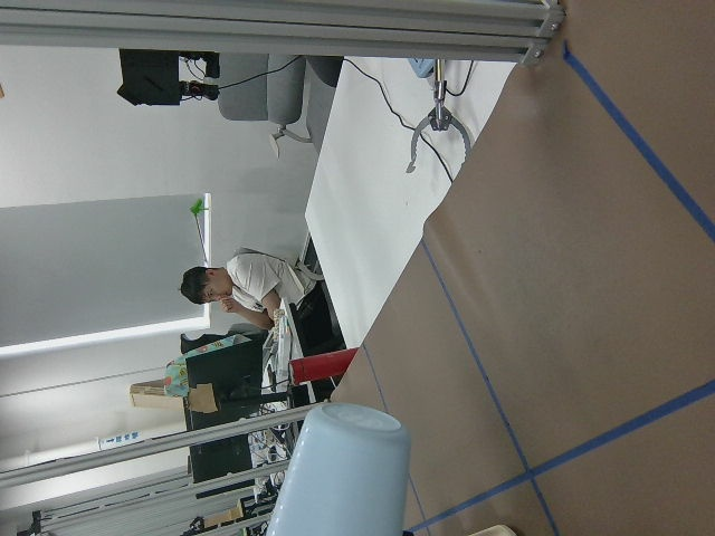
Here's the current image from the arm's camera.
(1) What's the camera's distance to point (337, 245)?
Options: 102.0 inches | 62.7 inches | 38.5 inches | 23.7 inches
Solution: 62.7 inches
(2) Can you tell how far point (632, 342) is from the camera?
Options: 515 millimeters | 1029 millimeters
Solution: 515 millimeters
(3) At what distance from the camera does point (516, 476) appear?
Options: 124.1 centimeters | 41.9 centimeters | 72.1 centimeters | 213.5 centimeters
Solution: 72.1 centimeters
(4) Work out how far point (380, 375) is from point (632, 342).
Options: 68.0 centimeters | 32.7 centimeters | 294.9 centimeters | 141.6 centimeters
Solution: 68.0 centimeters
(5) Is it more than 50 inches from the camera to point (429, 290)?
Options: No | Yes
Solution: No
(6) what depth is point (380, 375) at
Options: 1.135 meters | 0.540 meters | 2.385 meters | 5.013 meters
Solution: 1.135 meters
